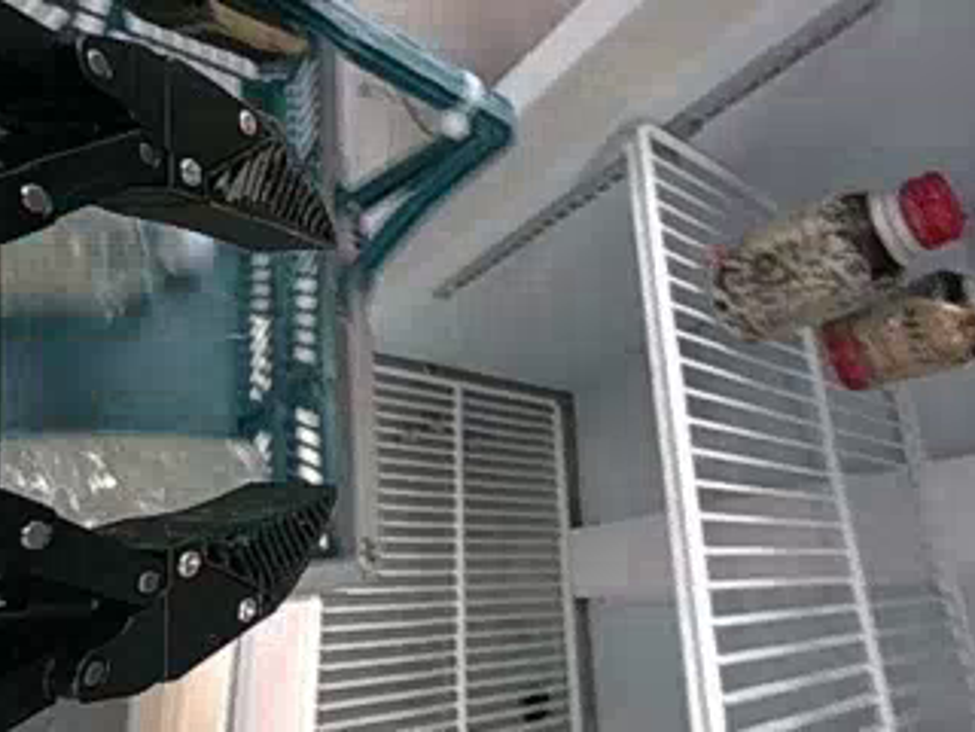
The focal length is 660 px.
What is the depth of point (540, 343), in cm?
73.2
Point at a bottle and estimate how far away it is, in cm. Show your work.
Location: (906, 340)
Endpoints: (914, 285), (953, 368)
Apparent size = √((953 - 914)² + (368 - 285)²) = 92 px
Real size ≈ 5.9 cm
Distance from the camera = focal length · real size / apparent size = 660 · 5.9 / 92 = 42.3 cm
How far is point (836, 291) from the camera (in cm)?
35.2
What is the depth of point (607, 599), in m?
0.807
